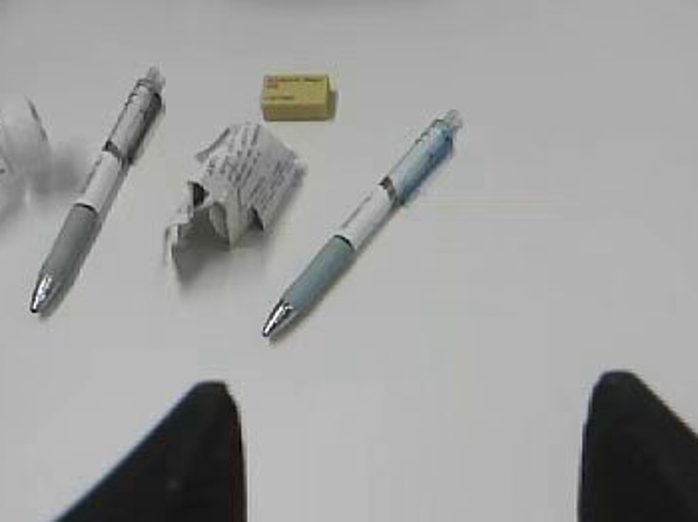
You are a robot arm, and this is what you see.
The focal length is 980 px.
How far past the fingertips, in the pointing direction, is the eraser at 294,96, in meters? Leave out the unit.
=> 0.357
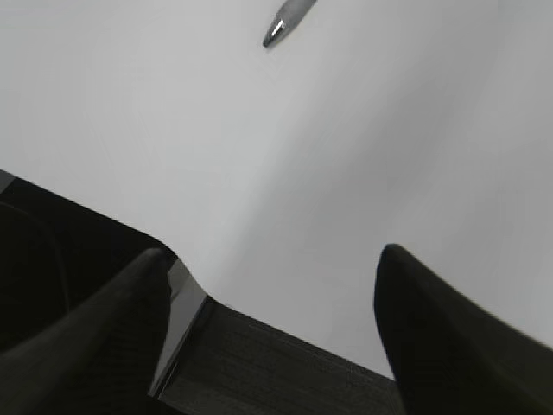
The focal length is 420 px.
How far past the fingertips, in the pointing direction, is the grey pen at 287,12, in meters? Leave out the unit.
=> 0.135
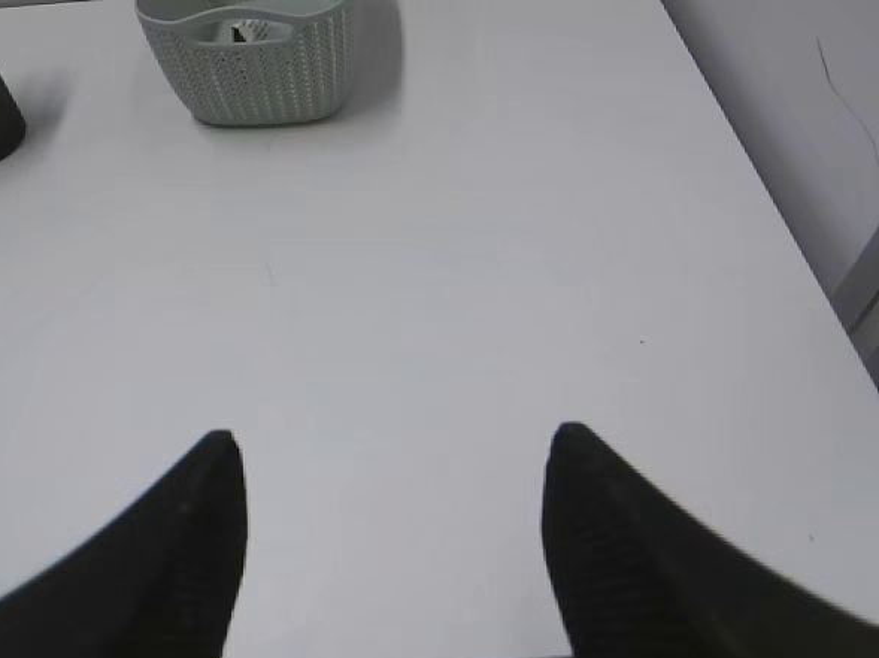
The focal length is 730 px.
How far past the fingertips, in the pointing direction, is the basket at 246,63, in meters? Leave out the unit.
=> 0.414
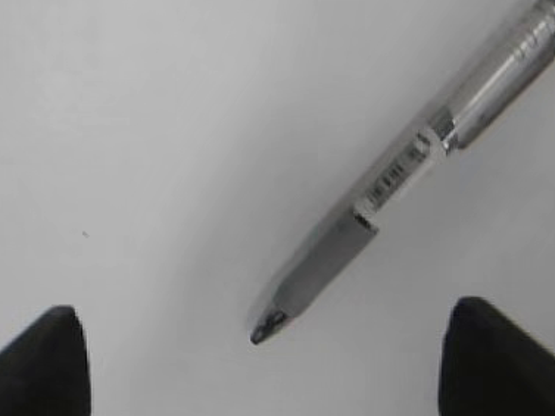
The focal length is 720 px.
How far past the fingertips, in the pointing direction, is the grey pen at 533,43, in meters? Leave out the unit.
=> 0.098
